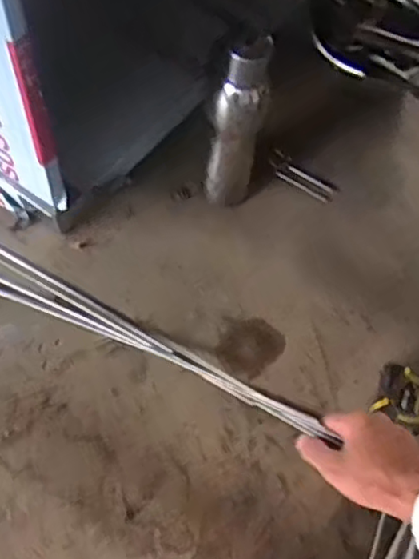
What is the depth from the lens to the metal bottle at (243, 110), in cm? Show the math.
Opposite edges: (253, 37), (225, 206)
Physical size parallel to the image plane ≈ 19.8 cm
Size in the image = √((253 - 225)² + (206 - 37)²) = 171 px
Focal length ≈ 640 px
Depth = focal length × physical size / size in the image = 640 × 19.8 / 171 = 74.1 cm
